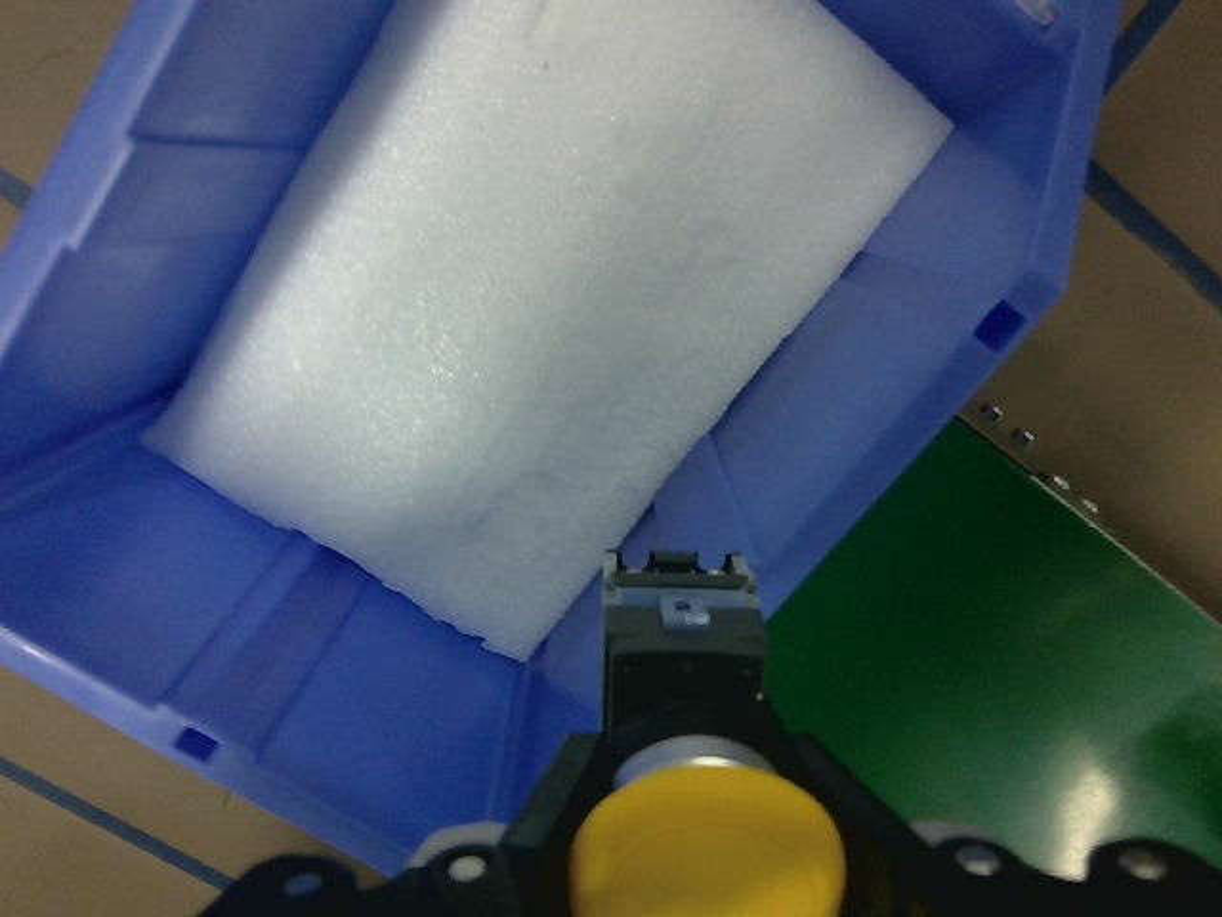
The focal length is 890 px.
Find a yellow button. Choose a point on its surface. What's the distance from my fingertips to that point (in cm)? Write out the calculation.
Where the fingertips would meet: at (685, 779), depth ≈ 16.0 cm
Yellow button: at (711, 841), depth ≈ 11.5 cm
Ahead = object depth - fingertip depth = 11.5 - 16.0 = -4.5 cm
Right of the fingertips ≈ 0.0 cm
Down from the fingertips ≈ -0.8 cm
Total distance = sqrt(ahead^2 + right^2 + down^2) = sqrt((-4.5)^2 + 0.0^2 + (-0.8)^2) = 4.6 cm
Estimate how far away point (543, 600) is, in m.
0.343
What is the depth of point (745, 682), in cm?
15.0
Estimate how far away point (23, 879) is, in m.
0.423
